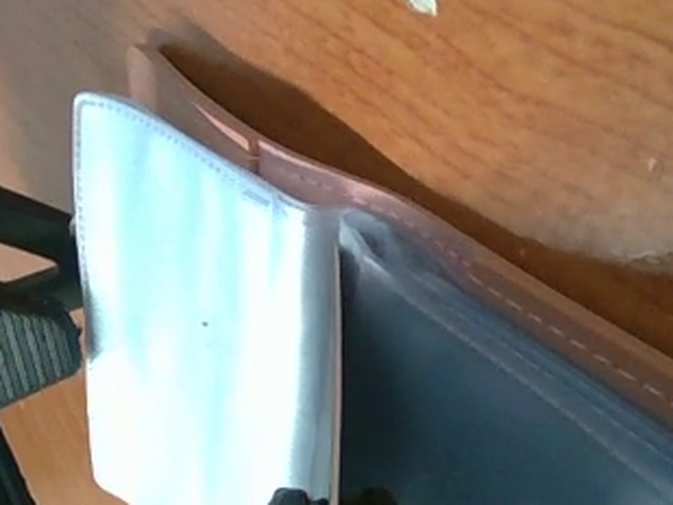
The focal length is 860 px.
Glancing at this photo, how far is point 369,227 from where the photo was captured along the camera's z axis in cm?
11.3

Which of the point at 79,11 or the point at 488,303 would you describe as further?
the point at 79,11

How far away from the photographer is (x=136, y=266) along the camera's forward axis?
159mm

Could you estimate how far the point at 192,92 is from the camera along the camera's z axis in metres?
0.151

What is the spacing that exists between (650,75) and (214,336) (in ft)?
0.285

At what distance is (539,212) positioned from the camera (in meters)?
0.095

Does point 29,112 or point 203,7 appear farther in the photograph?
point 29,112

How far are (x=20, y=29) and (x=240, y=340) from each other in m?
0.149

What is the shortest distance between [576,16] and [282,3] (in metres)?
0.056

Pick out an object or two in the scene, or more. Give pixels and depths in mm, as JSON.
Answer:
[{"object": "raised sleeve", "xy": [201, 347], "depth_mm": 149}]

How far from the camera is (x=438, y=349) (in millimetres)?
104

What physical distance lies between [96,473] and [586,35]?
153 millimetres

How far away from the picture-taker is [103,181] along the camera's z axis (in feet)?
0.520

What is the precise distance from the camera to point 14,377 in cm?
16.9

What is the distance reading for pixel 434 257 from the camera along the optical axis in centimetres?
10.7

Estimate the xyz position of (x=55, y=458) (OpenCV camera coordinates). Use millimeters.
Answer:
(-98, 72, 298)

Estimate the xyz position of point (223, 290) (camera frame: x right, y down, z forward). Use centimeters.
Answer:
(-1.8, 0.6, 13.9)

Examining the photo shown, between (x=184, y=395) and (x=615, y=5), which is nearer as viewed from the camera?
(x=615, y=5)
